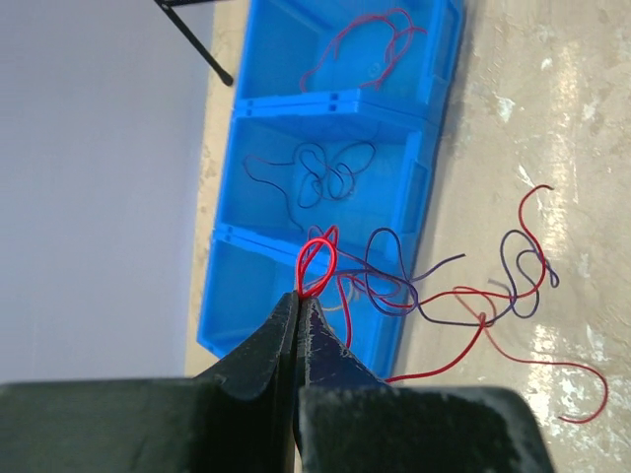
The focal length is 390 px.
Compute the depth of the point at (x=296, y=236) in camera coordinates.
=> Somewhere near 18.7 inches.
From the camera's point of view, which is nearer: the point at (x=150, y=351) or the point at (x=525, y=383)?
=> The point at (x=525, y=383) is the nearer one.
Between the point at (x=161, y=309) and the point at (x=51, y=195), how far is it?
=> roughly 10.8 inches
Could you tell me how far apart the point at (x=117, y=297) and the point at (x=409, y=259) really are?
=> I'd say 21.6 inches.
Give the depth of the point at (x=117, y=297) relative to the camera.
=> About 27.0 inches.
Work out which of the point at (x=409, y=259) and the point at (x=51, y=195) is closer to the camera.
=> Looks like the point at (x=409, y=259).
